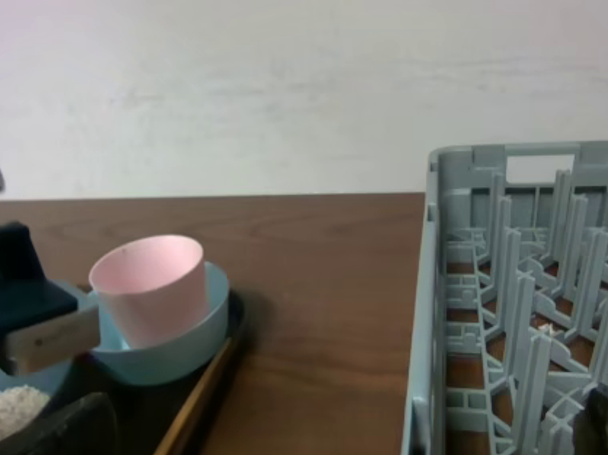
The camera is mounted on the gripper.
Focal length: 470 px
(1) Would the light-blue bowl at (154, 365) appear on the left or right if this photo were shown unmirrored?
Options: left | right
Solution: left
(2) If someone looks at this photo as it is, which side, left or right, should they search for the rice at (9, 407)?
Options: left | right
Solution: left
